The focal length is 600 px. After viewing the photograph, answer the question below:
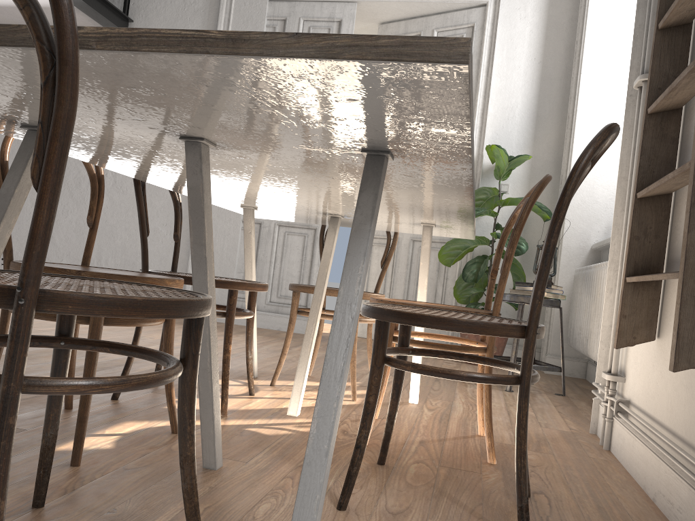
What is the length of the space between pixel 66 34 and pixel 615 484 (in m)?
1.78

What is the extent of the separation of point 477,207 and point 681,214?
289cm

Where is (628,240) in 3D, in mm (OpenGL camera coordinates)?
(858, 60, -1840)

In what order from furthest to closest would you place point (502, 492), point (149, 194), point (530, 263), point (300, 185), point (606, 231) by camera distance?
point (149, 194) > point (530, 263) > point (606, 231) > point (300, 185) > point (502, 492)

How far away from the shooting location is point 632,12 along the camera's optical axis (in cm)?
425

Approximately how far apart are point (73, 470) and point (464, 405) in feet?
5.78

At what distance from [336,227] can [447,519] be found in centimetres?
130

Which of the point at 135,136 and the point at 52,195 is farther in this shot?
the point at 135,136

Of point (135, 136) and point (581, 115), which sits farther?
point (581, 115)

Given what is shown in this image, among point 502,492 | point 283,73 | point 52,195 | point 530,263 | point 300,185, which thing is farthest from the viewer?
point 530,263

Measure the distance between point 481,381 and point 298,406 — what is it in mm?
1015

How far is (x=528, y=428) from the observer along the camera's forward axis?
2359 millimetres

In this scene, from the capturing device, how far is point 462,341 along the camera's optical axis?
216 cm

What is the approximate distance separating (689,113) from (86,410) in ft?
6.01

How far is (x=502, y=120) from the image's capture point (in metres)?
4.76

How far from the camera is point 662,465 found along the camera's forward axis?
1588 mm

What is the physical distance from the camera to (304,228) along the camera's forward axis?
5.09 meters

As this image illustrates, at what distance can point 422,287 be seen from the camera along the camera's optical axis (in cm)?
242

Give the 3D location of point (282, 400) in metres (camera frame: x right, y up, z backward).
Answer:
(-0.25, -0.55, -2.35)

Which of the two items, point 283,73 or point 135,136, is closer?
point 283,73

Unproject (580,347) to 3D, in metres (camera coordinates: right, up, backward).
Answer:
(1.39, -0.52, -3.60)

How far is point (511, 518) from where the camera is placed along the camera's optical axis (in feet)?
4.53

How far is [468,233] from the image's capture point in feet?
8.26
